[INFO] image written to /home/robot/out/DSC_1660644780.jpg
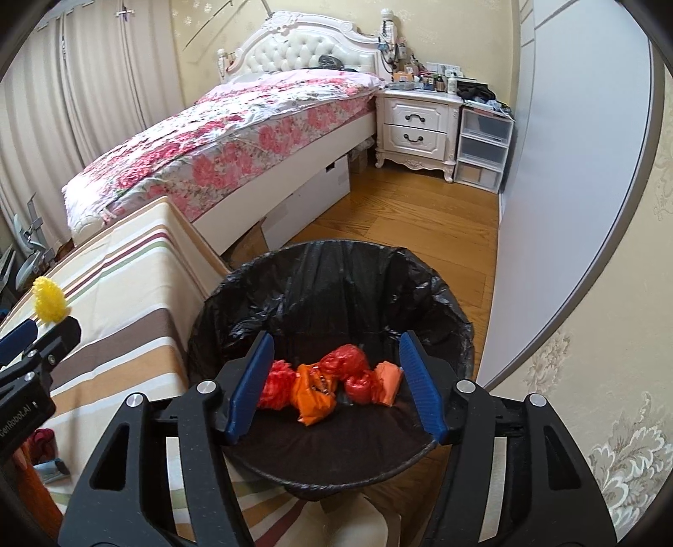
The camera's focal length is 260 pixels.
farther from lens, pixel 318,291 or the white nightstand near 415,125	the white nightstand near 415,125
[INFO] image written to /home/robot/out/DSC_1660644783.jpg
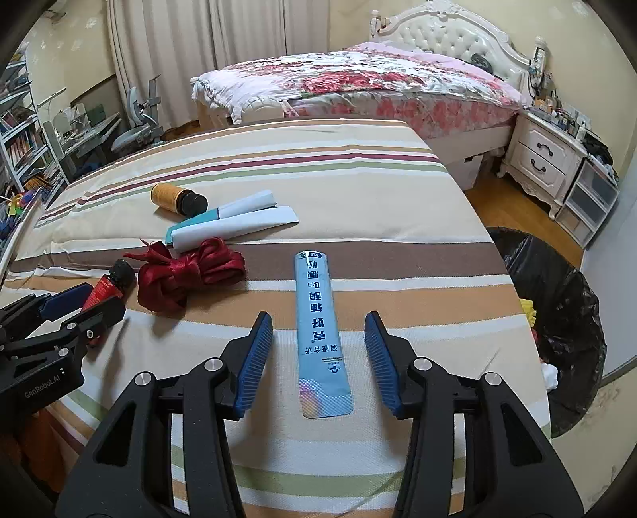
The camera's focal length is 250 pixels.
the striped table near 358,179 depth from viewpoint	8 inches
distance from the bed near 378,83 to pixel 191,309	29 inches
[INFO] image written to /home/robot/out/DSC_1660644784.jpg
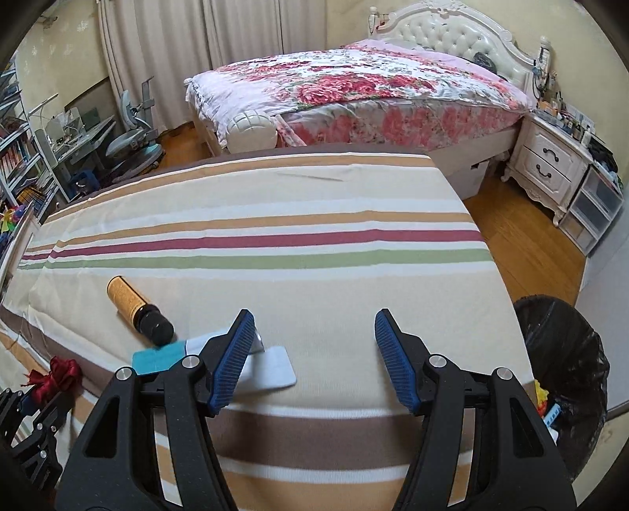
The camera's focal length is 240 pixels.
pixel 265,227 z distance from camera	7 inches
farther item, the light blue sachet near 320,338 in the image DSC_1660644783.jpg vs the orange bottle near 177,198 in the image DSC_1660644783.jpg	the orange bottle
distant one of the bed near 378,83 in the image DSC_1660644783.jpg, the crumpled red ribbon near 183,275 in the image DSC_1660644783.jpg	the bed
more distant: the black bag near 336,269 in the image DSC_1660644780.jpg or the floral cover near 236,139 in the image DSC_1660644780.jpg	the floral cover
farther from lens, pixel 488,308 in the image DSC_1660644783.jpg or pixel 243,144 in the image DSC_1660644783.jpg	pixel 243,144 in the image DSC_1660644783.jpg
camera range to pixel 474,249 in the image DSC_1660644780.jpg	42 inches
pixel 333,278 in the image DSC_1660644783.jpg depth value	6 inches
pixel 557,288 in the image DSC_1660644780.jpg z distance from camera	13 inches
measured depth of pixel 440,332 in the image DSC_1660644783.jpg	5 inches
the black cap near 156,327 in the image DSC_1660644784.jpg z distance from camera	5 inches
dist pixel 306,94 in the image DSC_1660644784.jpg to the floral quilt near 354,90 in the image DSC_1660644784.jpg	5 inches
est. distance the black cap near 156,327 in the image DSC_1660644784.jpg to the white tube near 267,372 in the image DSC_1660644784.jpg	3 inches
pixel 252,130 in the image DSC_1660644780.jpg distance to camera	29 inches
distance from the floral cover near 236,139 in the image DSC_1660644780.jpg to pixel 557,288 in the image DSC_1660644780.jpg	35 inches
